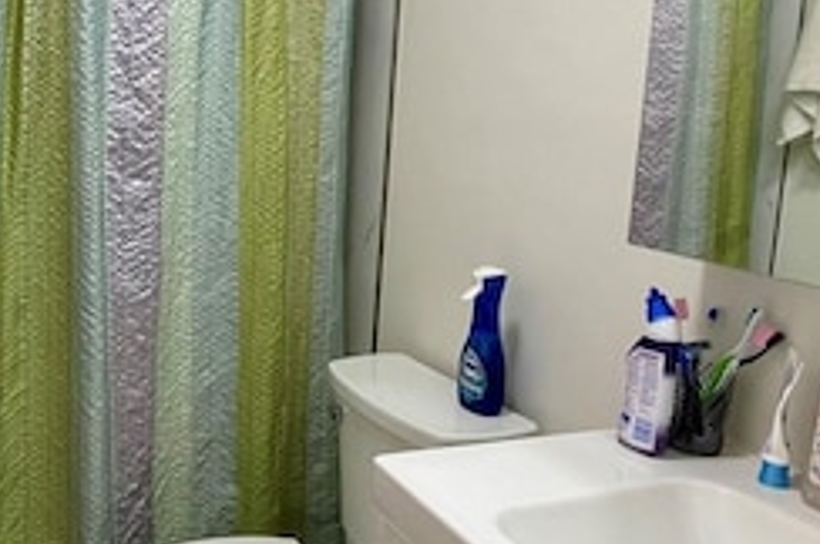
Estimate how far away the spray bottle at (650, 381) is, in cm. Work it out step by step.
Edge pixels: (662, 290), (640, 454)
True size parallel to the image plane ≈ 19.2 cm
Size in pixels = √((662 - 640)² + (454 - 290)²) = 165 px
Focal length ≈ 850 px
Distance from the camera = focal length × true size / size in pixels = 850 × 19.2 / 165 = 98.9 cm
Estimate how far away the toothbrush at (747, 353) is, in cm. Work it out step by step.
Edge pixels: (770, 321), (704, 391)
True size parallel to the image plane ≈ 11.2 cm
Size in pixels = √((770 - 704)² + (391 - 321)²) = 96 px
Distance from the camera = focal length × true size / size in pixels = 850 × 11.2 / 96 = 99.2 cm
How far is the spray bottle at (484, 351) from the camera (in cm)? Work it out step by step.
Edge pixels: (483, 267), (481, 416)
True size parallel to the image plane ≈ 23.6 cm
Size in pixels = √((483 - 481)² + (416 - 267)²) = 149 px
Distance from the camera = focal length × true size / size in pixels = 850 × 23.6 / 149 = 134.6 cm
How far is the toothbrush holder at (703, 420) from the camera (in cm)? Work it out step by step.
Edge pixels: (695, 375), (680, 453)
True size parallel to the image plane ≈ 9.4 cm
Size in pixels = √((695 - 680)² + (453 - 375)²) = 79 px
Distance from the camera = focal length × true size / size in pixels = 850 × 9.4 / 79 = 101.1 cm
